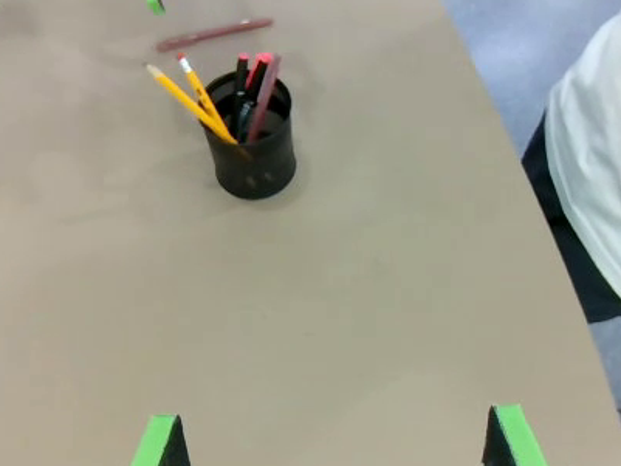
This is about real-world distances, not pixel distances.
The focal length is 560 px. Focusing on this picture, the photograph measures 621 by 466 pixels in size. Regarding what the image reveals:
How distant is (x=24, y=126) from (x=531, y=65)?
68.82 inches

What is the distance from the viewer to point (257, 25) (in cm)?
65.1

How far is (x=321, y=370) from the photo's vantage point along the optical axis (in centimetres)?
48.2

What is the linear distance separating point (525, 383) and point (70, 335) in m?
0.43

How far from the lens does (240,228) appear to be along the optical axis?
0.54m

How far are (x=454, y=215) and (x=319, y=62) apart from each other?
0.777 ft

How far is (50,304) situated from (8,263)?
2.85 inches

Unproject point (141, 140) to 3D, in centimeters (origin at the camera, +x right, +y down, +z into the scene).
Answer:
(-18.2, -10.1, 58.7)

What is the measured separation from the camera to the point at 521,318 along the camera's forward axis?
0.50m

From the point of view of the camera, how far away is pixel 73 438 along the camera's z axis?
0.46 meters

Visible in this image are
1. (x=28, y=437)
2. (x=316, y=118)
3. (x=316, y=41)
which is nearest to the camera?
(x=28, y=437)

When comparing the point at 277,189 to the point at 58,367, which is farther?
the point at 277,189

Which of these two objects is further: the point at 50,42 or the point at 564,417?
the point at 50,42

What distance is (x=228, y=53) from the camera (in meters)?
0.64

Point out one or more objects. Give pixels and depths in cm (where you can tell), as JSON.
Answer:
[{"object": "holder", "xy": [253, 147], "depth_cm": 47.4}, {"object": "pinkish-red pen", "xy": [259, 116], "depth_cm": 49.2}, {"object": "yellow-orange pen", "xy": [181, 96]}]

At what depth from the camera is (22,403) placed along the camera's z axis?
0.47m

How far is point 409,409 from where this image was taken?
0.47 meters

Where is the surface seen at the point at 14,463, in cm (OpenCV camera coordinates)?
(-27.8, 21.1, 44.4)
